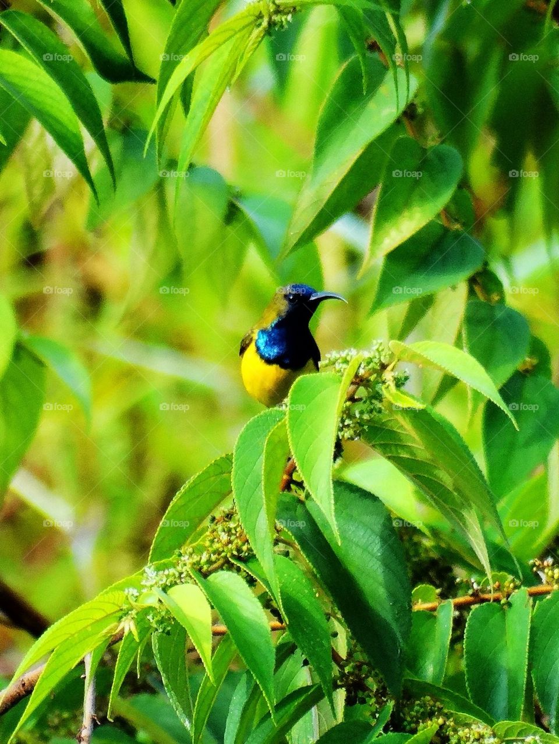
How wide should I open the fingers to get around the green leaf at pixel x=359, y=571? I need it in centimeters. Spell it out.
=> Four centimetres.
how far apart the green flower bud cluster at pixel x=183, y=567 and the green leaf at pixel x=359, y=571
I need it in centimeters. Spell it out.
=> Nine centimetres.
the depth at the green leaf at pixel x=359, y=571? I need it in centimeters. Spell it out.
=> Seventy-four centimetres.
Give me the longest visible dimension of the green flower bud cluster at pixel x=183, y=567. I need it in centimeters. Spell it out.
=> Eight centimetres.
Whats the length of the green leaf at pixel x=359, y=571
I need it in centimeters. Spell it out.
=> Ten centimetres.
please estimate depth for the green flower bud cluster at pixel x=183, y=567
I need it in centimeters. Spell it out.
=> Seventy-one centimetres.
